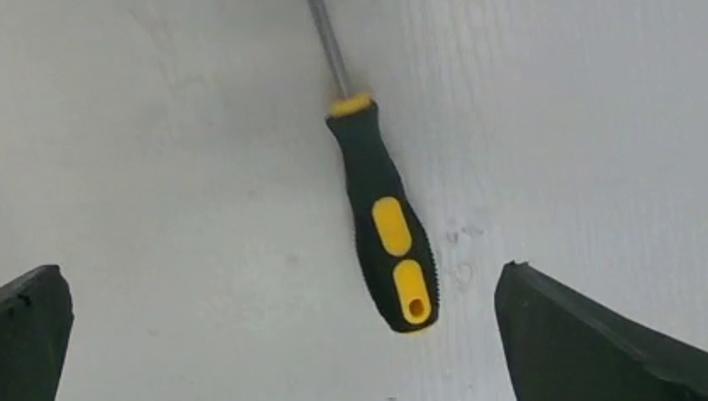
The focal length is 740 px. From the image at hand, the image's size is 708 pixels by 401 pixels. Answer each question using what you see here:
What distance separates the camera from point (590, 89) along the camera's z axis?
0.314 m

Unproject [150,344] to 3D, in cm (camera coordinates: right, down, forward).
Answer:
(-9.7, 6.8, 34.4)

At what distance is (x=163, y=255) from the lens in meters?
0.331

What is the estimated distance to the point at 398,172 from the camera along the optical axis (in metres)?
0.317

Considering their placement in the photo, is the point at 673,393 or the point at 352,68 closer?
the point at 673,393

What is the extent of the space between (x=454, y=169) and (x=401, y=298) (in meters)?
0.060

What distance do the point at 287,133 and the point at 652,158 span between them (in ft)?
0.511

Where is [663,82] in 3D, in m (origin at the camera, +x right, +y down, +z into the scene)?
(0.127, -0.049, 0.314)

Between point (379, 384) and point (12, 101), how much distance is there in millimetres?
211

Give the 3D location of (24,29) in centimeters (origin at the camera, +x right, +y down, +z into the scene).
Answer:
(-14.0, -7.2, 29.9)

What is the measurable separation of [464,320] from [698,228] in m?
0.109

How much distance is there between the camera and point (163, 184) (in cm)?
32.1

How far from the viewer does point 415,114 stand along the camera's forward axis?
315mm

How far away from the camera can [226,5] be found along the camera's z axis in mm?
299

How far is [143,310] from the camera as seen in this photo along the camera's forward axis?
13.35 inches

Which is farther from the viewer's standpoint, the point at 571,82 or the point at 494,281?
the point at 494,281

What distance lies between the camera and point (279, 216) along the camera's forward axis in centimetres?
32.7

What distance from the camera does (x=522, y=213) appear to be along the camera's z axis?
32.9 cm

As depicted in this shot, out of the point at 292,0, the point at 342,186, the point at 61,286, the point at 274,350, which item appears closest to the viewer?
the point at 61,286

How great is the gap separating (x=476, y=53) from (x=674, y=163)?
9.8cm

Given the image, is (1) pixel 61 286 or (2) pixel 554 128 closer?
(1) pixel 61 286

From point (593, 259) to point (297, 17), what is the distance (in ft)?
0.549

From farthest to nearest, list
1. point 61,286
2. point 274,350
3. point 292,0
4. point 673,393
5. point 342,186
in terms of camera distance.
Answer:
point 274,350, point 342,186, point 292,0, point 61,286, point 673,393
